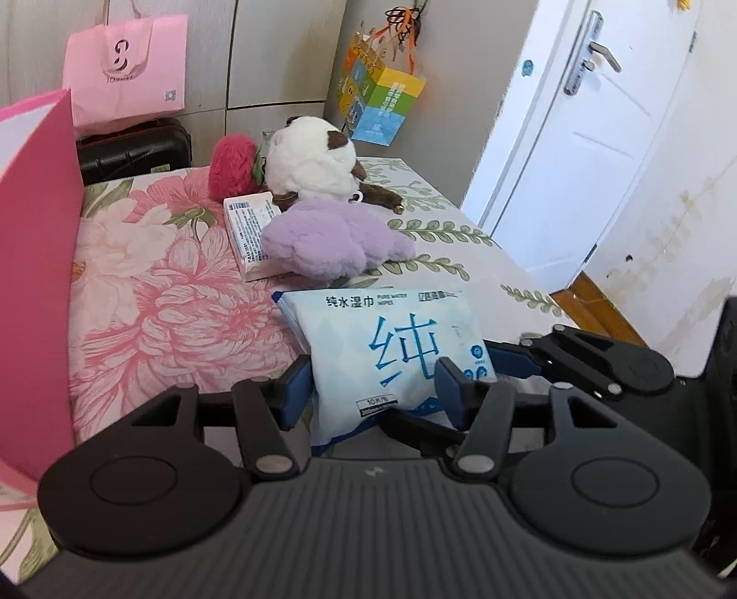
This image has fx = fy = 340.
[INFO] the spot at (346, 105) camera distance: 773 mm.
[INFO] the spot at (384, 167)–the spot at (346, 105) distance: 490 mm.
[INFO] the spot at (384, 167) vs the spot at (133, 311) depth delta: 220 mm.
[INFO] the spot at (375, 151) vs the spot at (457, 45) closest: The spot at (457, 45).
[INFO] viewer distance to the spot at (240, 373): 170 mm.
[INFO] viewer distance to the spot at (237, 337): 186 mm.
